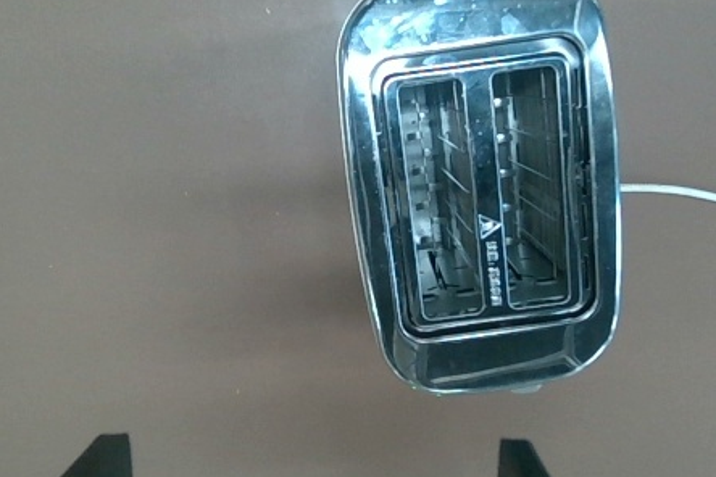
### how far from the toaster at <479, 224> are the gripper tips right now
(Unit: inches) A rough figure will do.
about 9 in

